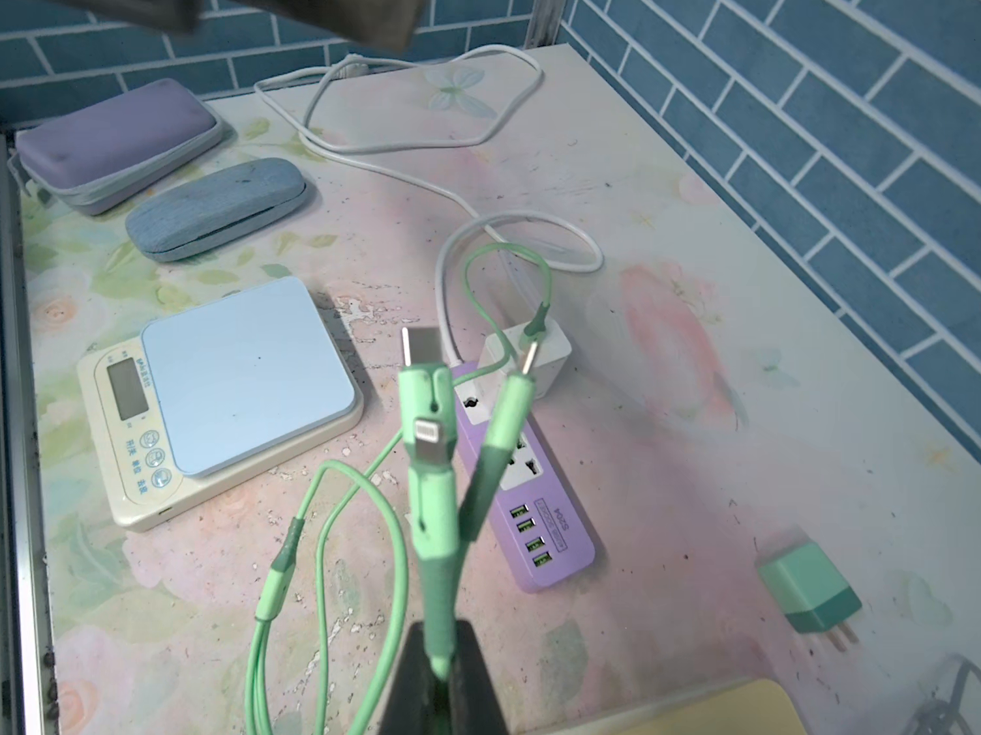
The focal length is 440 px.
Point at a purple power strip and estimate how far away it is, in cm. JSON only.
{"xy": [547, 550], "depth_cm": 29.0}
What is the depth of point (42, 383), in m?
0.339
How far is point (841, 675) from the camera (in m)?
0.304
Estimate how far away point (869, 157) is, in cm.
41.5
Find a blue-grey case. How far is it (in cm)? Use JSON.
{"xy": [225, 205], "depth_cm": 39.4}
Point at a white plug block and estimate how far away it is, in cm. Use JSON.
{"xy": [556, 346], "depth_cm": 29.7}
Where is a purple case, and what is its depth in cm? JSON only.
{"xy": [107, 148], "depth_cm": 41.2}
